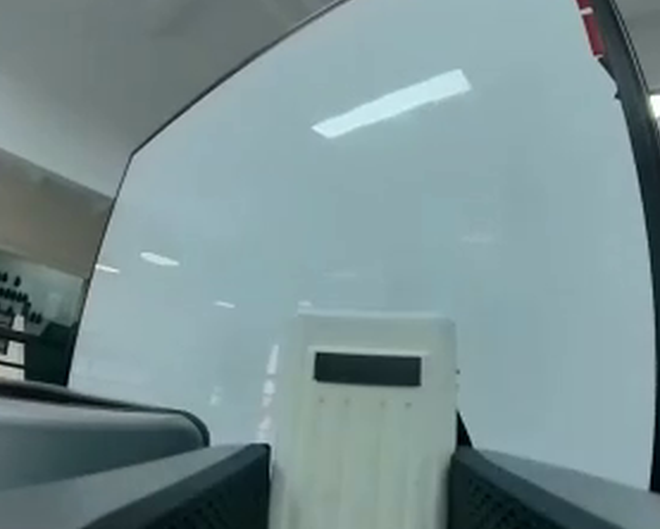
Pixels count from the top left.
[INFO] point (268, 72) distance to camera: 59.5 centimeters
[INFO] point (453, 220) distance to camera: 28.5 centimeters
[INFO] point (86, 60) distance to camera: 250.0 centimeters
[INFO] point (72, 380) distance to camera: 90.1 centimeters
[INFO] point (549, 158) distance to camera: 24.0 centimeters
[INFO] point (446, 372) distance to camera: 9.6 centimeters
